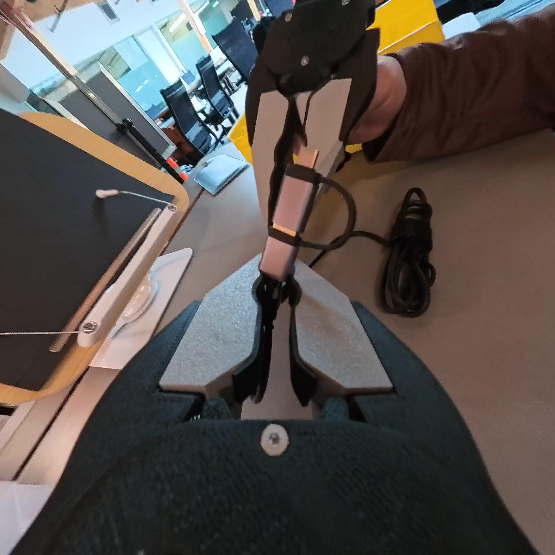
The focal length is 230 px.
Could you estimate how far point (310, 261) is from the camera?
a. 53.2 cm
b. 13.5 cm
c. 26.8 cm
c
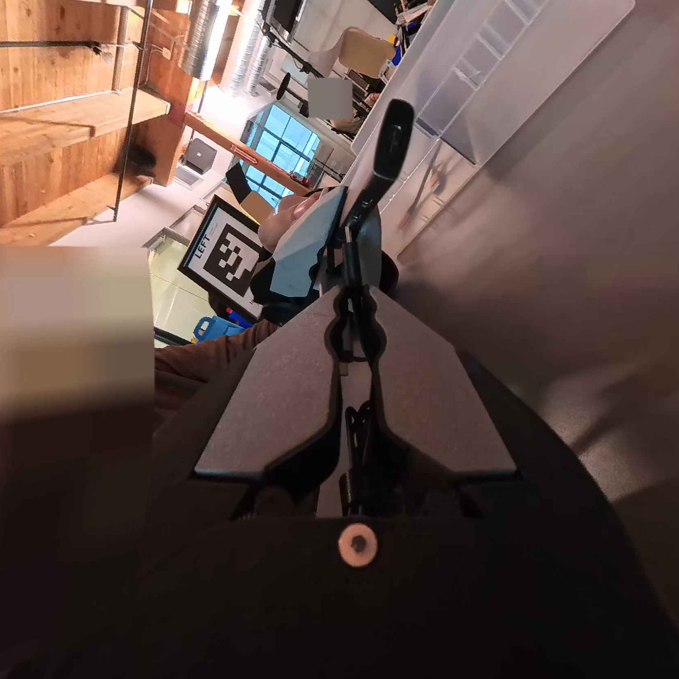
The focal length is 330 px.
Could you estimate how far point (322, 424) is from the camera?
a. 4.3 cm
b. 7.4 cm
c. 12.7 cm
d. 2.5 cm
b
